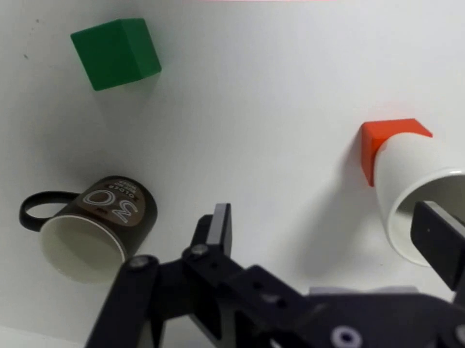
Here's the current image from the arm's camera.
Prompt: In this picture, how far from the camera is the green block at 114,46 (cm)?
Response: 28.1 centimetres

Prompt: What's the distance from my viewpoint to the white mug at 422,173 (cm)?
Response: 19.6 centimetres

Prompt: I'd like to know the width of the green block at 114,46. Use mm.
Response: 64 millimetres

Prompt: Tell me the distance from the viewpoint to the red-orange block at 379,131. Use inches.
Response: 11.9 inches

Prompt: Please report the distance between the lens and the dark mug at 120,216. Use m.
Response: 0.341 metres

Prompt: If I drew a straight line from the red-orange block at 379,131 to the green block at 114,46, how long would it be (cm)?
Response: 24.3 centimetres

